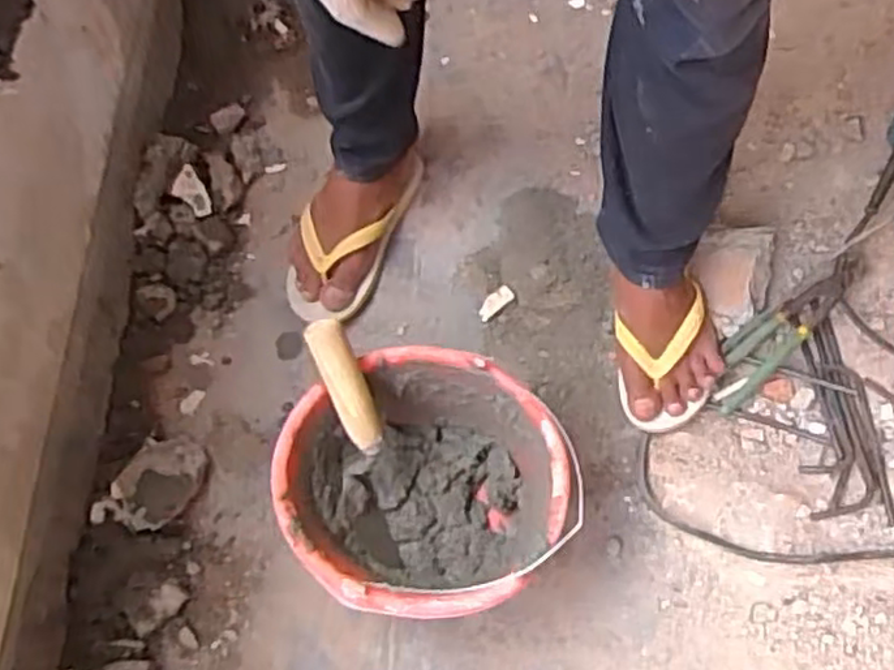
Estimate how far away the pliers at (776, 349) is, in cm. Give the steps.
Edges: (838, 271), (714, 404)
Actual size across the line of sight ≈ 19.2 cm
Size in pixels = √((838 - 714)² + (404 - 271)²) = 182 px
Focal length ≈ 850 px
Depth = focal length × actual size / size in pixels = 850 × 19.2 / 182 = 89.7 cm
